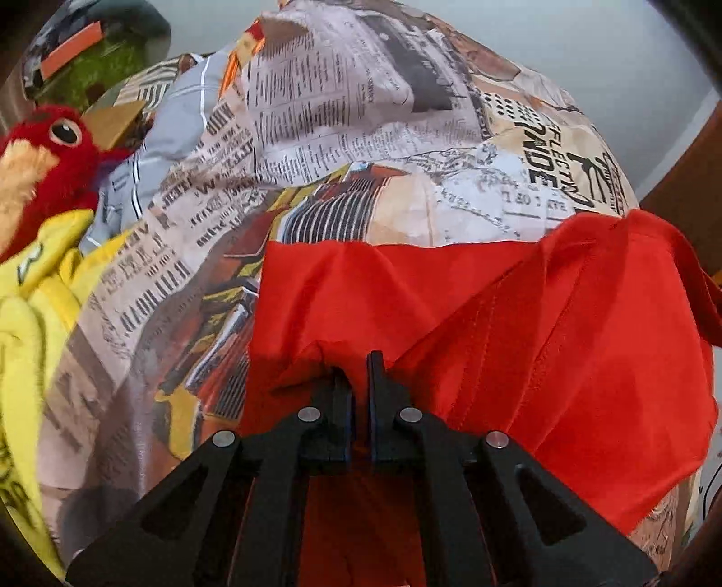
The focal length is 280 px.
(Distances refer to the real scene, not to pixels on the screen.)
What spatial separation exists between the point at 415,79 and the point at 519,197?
0.538 feet

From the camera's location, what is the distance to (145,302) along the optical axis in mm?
137

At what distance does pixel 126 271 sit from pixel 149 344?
0.054 metres

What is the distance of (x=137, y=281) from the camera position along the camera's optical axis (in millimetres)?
138

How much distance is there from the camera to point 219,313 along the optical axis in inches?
6.14

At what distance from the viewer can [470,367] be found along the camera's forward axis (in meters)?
0.104

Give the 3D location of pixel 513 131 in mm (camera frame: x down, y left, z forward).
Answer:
(-201, -192, 268)

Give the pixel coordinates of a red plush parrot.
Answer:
(40, 153)

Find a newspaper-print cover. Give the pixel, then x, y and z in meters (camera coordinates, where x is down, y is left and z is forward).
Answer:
(361, 149), at (-0.136, 0.000, 0.242)

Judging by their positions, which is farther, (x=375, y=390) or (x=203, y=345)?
(x=203, y=345)

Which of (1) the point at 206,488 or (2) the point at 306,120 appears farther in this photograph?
(2) the point at 306,120

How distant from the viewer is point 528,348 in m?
0.103

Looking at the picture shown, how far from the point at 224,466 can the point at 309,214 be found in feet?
0.562

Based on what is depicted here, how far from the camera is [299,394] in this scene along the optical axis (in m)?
0.105

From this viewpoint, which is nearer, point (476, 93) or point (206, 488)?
point (206, 488)

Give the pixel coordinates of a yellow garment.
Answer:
[27, 316]

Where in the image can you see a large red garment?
[518, 325]

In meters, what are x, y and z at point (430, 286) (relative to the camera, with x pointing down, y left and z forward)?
(-0.003, -0.034, 0.133)

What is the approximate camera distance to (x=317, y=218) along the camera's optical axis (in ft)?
0.623

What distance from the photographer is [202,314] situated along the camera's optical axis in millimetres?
153

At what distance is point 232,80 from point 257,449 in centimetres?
28.2
